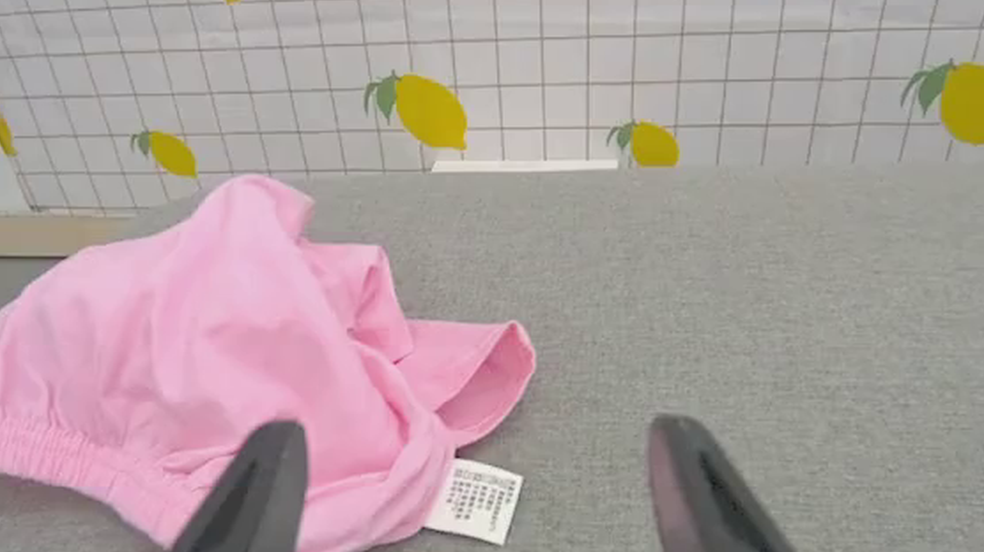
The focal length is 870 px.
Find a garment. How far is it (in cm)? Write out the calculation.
Pixel: (206, 329)
Edges: (137, 525), (309, 242)
Span in pixels = √((309 - 137)² + (525 - 242)²) = 331 px
Actual span ≈ 10.4 cm
Distance = focal length × actual span / span in pixels = 870 × 10.4 / 331 = 27.3 cm
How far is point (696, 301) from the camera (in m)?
0.361
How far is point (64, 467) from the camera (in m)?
0.301
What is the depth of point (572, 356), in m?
0.339
